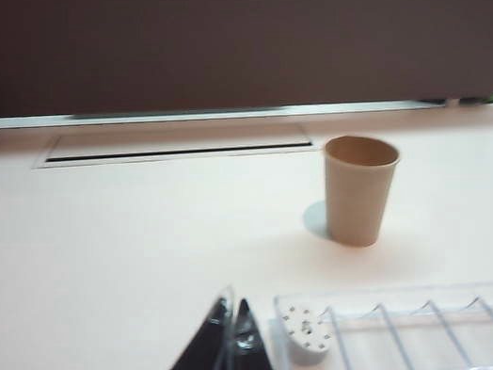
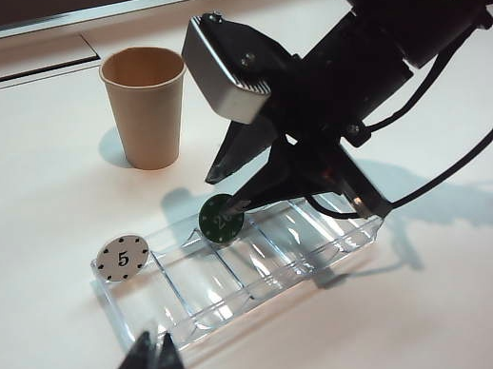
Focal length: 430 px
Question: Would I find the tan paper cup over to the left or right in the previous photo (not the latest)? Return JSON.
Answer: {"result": "right"}

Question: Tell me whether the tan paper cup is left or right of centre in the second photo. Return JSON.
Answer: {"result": "left"}

